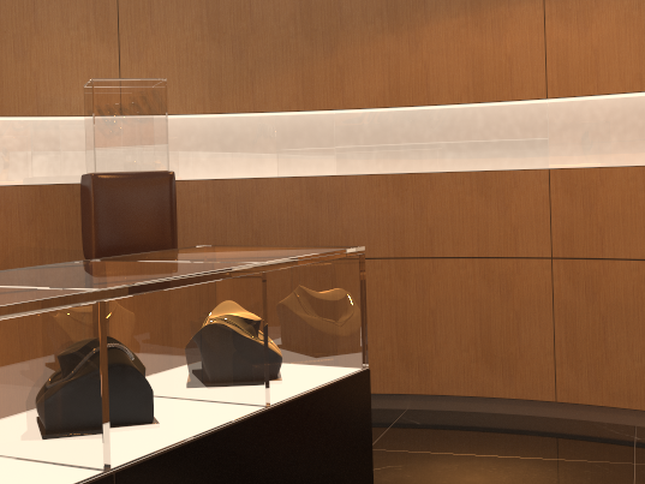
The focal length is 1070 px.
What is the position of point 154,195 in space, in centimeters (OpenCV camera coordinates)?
(-90, -25, 563)

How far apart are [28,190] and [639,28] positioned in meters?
3.60

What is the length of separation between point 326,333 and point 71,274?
2.67 feet

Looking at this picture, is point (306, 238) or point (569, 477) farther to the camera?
point (306, 238)

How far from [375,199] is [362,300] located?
10.8 ft

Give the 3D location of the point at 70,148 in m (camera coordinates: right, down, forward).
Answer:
(-1.51, -0.56, 6.32)

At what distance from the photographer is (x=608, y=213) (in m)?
6.02

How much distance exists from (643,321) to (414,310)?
133cm

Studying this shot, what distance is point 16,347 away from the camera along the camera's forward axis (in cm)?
194

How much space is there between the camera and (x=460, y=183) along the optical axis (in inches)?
252

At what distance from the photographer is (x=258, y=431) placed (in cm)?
270

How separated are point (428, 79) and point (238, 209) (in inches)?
55.3

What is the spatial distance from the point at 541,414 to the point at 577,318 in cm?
63

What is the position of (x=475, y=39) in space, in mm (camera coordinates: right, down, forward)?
(904, -1206, 6302)

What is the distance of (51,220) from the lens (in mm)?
6286

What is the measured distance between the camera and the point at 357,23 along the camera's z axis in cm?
648

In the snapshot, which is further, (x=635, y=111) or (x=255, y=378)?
(x=635, y=111)

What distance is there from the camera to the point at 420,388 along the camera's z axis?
6.55 meters

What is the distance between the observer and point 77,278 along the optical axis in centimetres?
244

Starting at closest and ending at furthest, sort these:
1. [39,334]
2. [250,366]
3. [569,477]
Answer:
[39,334]
[250,366]
[569,477]

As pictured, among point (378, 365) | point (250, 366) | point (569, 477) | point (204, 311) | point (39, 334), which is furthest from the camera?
point (378, 365)

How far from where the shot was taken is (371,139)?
257 inches

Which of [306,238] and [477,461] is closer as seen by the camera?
[477,461]
